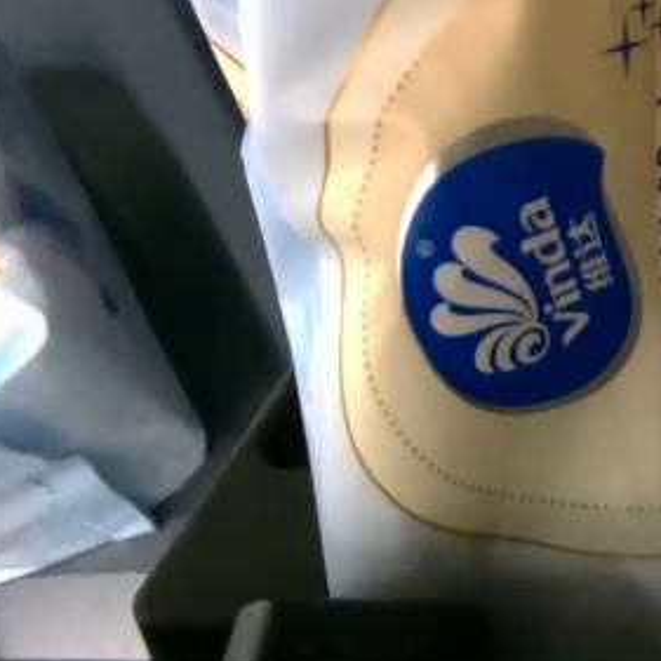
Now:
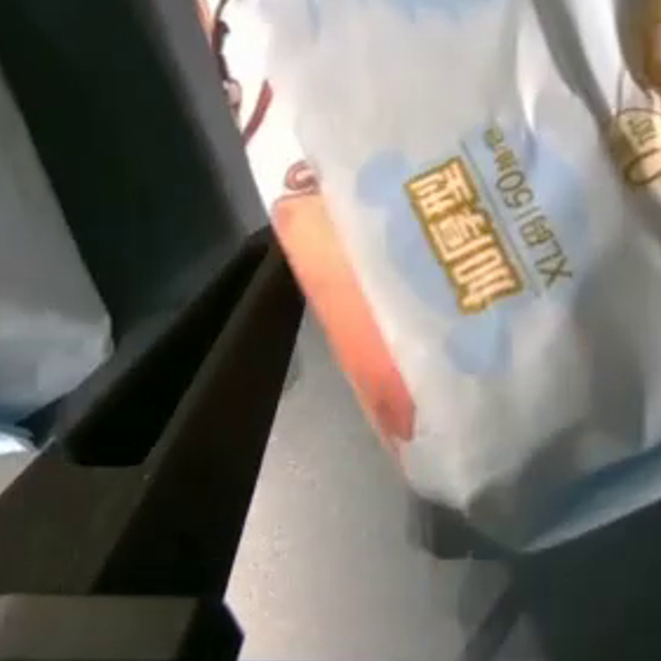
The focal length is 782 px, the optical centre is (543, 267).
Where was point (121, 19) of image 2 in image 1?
[195, 240]
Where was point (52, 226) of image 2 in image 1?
[168, 371]
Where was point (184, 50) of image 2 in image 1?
[239, 253]
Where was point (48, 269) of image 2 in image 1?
[170, 395]
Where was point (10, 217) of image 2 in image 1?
[150, 361]
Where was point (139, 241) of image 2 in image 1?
[219, 381]
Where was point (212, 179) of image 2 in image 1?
[265, 333]
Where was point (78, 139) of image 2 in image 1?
[172, 320]
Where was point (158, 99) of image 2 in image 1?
[224, 287]
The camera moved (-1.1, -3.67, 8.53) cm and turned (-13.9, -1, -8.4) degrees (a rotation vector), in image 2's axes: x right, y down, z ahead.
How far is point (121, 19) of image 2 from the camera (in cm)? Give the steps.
Same point in image 1: (195, 240)
Lens distortion: small
Without the rotation = (195, 240) rotated by (13.9, 1, 8.4) degrees = (218, -7)
Parallax in x = 218 - 121 = 97 px
Pixels from centre = 218 - 543 = -325 px
Depth = (focal length × move right - pixels from centre × move ahead) / parallax = (782 × (-1.1) - (-325) × 8.53) / 97 = (-860.2 - (-2772.25)) / 97 = 1912.05 / 97 = 19.7 cm
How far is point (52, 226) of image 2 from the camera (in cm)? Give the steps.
Same point in image 1: (168, 371)
Lens distortion: small
Without the rotation = (168, 371) rotated by (13.9, 1, 8.4) degrees = (185, 126)
Parallax in x = 185 - 52 = 133 px
Pixels from centre = 185 - 543 = -358 px
Depth = (focal length × move right - pixels from centre × move ahead) / parallax = (782 × (-1.1) - (-358) × 8.53) / 133 = (-860.2 - (-3053.74)) / 133 = 2193.54 / 133 = 16.5 cm
